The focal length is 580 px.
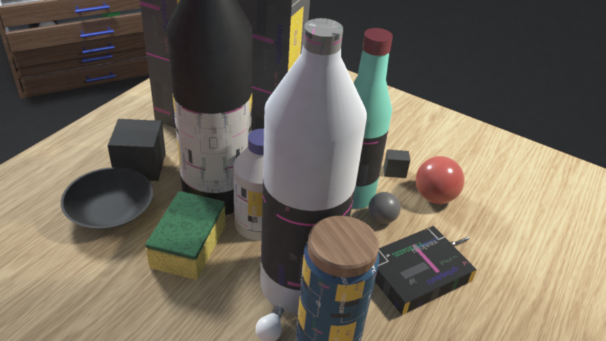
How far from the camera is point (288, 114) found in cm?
46.9

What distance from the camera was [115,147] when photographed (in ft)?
2.371

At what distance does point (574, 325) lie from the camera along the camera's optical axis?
24.82 inches

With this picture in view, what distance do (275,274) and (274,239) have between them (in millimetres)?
49

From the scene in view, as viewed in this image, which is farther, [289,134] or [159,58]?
[159,58]

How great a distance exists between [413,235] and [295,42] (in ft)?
0.882

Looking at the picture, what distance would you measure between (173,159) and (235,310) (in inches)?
10.47

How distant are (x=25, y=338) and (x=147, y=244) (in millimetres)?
147

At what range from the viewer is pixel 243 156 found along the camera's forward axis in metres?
0.643

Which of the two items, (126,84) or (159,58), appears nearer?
(159,58)

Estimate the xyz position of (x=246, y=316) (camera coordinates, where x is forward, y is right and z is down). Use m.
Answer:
(0.612, -0.060, 0.154)

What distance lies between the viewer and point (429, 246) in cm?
67.4

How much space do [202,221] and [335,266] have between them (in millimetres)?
226

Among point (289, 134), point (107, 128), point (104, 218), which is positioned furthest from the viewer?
point (107, 128)

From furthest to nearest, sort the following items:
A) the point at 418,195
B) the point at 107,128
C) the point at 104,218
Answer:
the point at 107,128 > the point at 418,195 > the point at 104,218

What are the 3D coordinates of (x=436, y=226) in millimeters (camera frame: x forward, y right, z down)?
(730, 168, 71)

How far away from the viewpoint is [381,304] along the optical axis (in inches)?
25.00

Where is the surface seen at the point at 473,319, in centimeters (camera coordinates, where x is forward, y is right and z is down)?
(62.8, 18.4, 16.1)

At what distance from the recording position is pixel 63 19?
211.0cm

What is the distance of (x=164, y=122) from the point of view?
85.3 centimetres

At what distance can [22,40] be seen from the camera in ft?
6.282

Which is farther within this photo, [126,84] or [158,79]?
[126,84]

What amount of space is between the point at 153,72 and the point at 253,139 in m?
0.252
